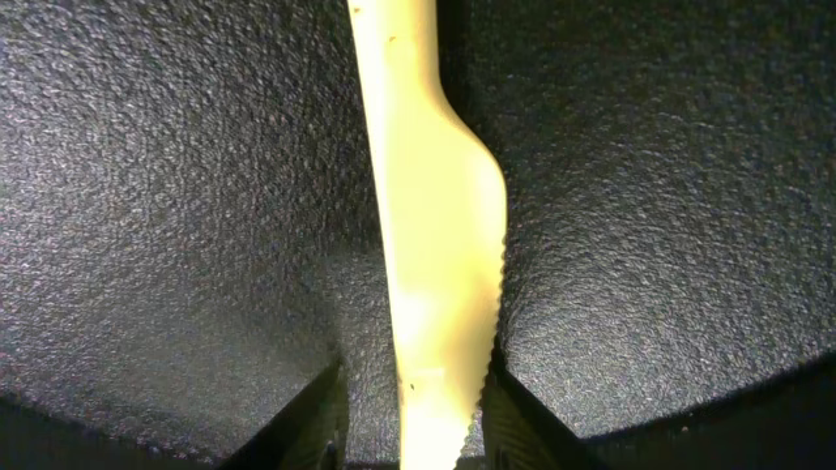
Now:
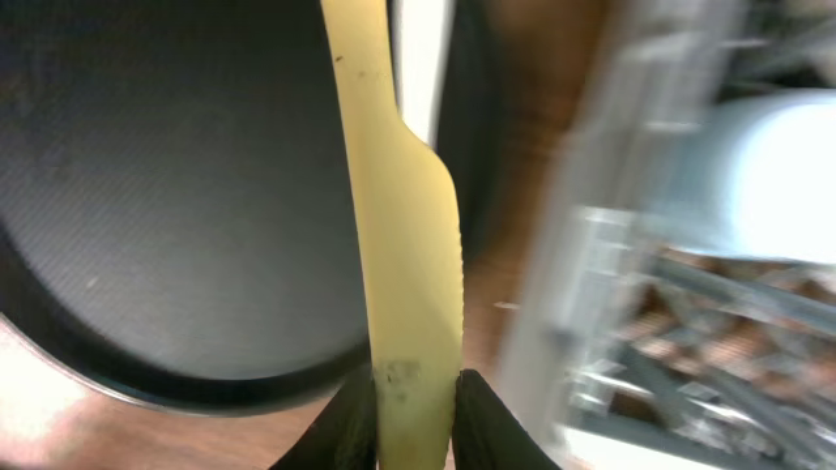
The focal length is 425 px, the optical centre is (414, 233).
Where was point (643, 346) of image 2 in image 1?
out of view
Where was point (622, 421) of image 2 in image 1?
out of view
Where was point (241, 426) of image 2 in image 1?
out of view
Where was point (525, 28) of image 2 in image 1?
out of view
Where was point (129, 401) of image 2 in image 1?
out of view
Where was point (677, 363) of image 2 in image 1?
out of view
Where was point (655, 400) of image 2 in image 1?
out of view
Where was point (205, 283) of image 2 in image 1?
[199, 231]
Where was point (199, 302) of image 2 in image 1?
[174, 279]
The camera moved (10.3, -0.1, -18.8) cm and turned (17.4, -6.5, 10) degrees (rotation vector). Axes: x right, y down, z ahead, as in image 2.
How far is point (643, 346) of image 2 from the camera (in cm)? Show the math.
Match in image 1: out of view, so can't triangulate
Depth ≈ 24.2 cm
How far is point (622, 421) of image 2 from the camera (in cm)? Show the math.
Match in image 1: out of view, so can't triangulate
Depth ≈ 24.3 cm
